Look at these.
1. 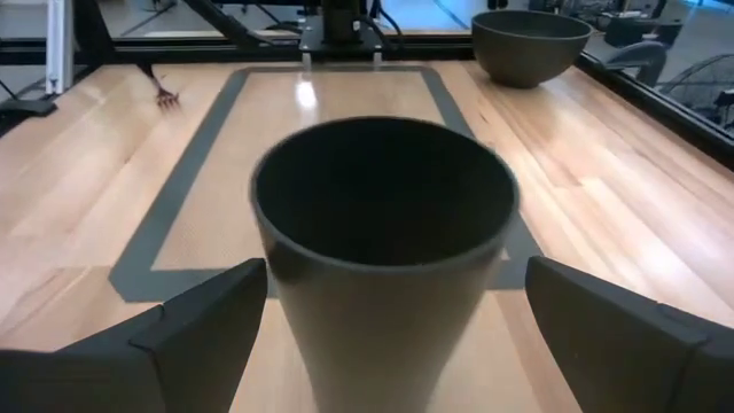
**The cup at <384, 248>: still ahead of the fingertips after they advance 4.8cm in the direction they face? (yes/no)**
No

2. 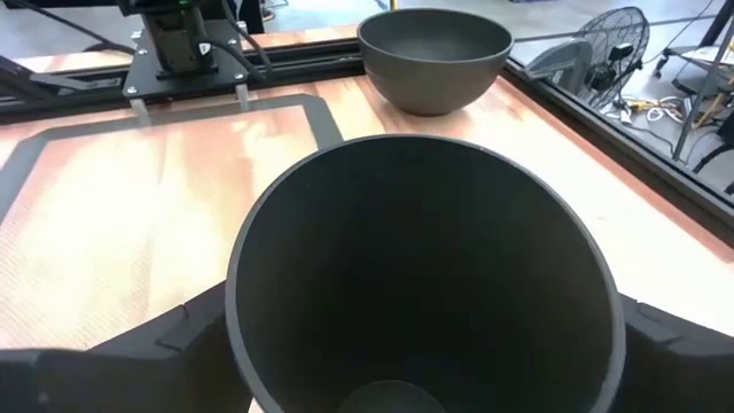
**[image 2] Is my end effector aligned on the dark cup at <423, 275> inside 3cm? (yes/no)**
Yes

